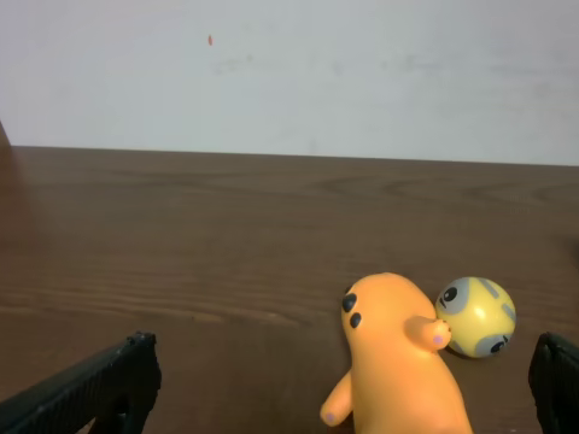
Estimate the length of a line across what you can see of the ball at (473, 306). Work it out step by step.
Actual size: about 5.5 cm
Edges: (462, 278), (492, 353)
Size in pixels = sqrt((492 - 462)^2 + (353 - 278)^2) = 81 px
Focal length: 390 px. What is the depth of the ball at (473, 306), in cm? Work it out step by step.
Distance = focal length * actual size / size in pixels = 390 * 5.5 / 81 = 26.5 cm
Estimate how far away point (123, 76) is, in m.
0.56
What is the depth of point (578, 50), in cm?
52.7
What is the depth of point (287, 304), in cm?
34.1
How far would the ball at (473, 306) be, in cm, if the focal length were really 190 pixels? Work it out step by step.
Distance = focal length * actual size / size in pixels = 190 * 5.5 / 81 = 12.9 cm
